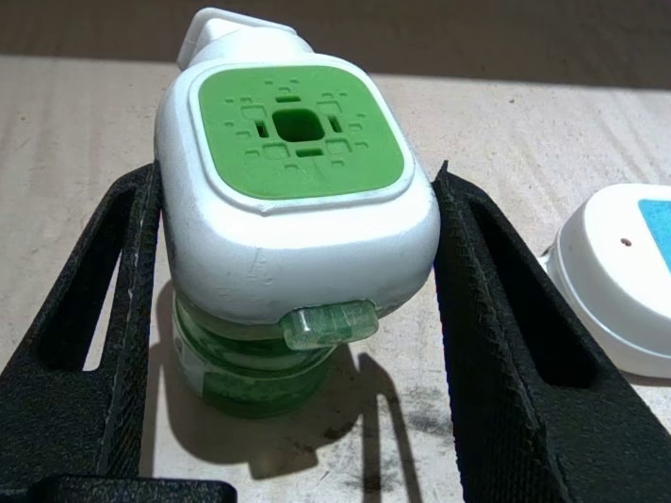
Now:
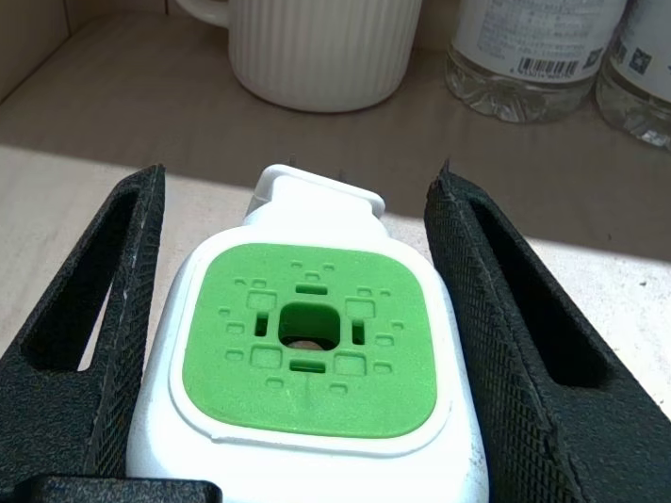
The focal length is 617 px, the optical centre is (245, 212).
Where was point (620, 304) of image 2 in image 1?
[494, 119]
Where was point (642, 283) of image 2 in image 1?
[511, 101]
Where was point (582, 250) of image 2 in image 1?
[462, 80]
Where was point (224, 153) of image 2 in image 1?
[134, 34]
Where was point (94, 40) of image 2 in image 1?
out of view
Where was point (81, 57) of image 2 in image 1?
out of view
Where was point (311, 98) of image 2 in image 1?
out of view
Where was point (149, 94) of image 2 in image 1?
out of view
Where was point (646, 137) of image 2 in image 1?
out of view
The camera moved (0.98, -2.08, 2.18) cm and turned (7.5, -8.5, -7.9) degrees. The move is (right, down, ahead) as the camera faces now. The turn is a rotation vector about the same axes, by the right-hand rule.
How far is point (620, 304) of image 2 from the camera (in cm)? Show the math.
Same point in image 1: (494, 119)
Lens distortion: small
Without the rotation = (494, 119) rotated by (-7.5, 8.5, 7.9) degrees = (611, 240)
Shift in y = 240 - 304 = -64 px
Pixels from centre = 240 - 212 = 28 px
Depth = (focal length * move down - pixels from centre * move ahead) / shift = (617 * (-2.08) - 28 * 2.18) / (-64) = (-1283.36 - 61.04) / (-64) = -1344.4 / (-64) = 21.0 cm
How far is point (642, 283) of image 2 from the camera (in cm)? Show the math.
Same point in image 1: (511, 101)
Lens distortion: small
Without the rotation = (511, 101) rotated by (-7.5, 8.5, 7.9) degrees = (632, 224)
Shift in y = 224 - 283 = -59 px
Pixels from centre = 224 - 212 = 12 px
Depth = (focal length * move down - pixels from centre * move ahead) / shift = (617 * (-2.08) - 12 * 2.18) / (-59) = (-1283.36 - 26.16) / (-59) = -1309.52 / (-59) = 22.2 cm
